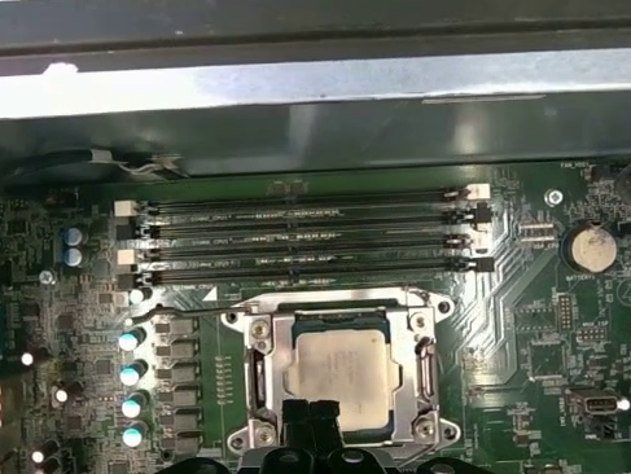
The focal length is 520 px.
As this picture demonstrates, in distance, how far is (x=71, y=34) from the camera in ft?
0.257

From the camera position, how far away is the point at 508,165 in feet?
0.776

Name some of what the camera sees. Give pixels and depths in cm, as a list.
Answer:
- thin metal rod [188,311]: 22.2 cm

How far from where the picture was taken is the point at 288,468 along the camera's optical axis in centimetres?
11.1

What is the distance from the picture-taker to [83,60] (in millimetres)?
79

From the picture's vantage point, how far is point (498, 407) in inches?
9.28

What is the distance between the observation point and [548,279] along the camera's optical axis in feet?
0.779

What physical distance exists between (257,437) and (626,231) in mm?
186

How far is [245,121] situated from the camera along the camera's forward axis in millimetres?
145

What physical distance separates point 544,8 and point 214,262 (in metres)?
0.171

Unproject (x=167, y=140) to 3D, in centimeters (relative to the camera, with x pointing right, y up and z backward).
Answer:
(-5.0, 3.2, -16.9)

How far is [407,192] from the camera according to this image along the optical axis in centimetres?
23.1

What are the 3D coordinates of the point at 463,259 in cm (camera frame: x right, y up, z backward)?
(6.4, -1.0, -22.9)

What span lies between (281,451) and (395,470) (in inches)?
1.02

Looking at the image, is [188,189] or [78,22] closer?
[78,22]

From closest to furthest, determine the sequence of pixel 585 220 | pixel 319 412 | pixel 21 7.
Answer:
1. pixel 21 7
2. pixel 319 412
3. pixel 585 220

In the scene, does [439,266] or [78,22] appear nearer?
[78,22]

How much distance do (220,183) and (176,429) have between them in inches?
4.31
